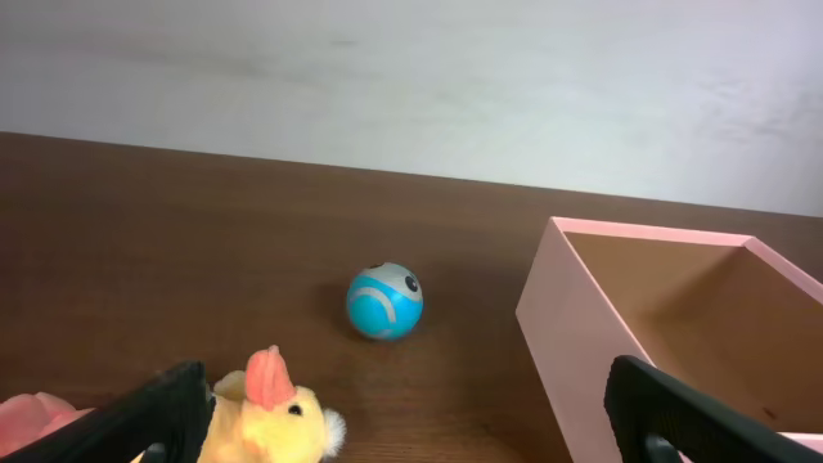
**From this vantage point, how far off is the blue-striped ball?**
29.8 centimeters

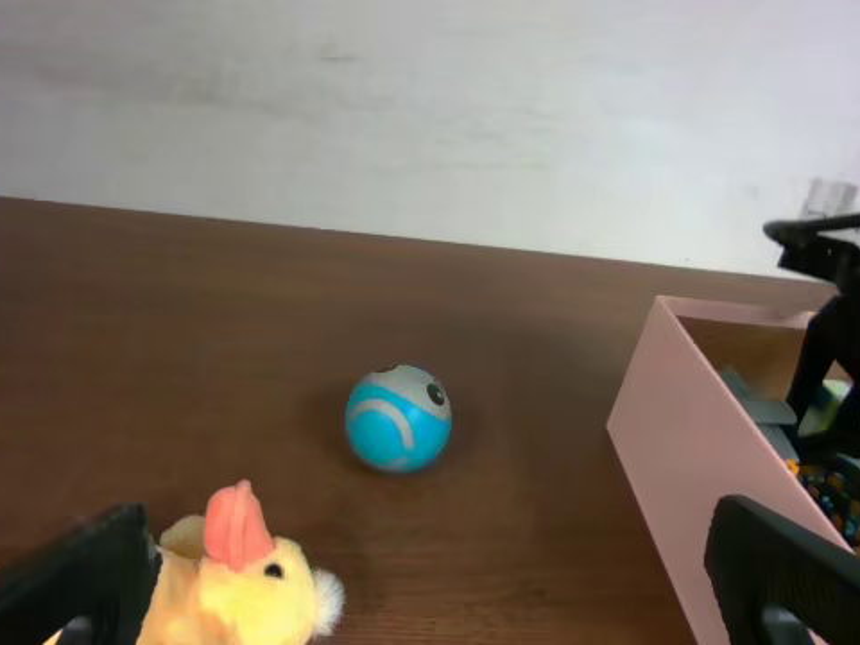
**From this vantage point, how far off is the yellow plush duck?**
20.7 centimeters

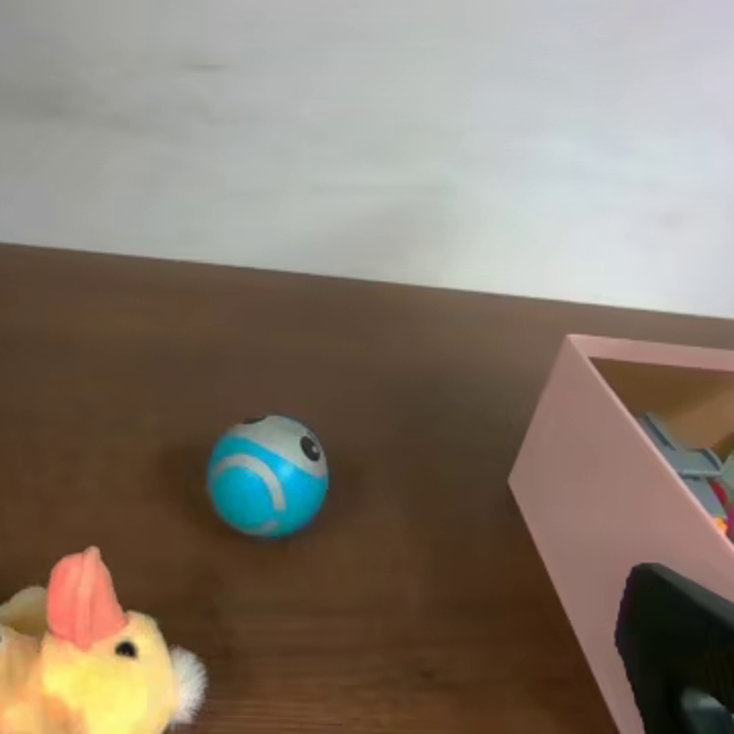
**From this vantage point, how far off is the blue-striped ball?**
29.7 centimeters

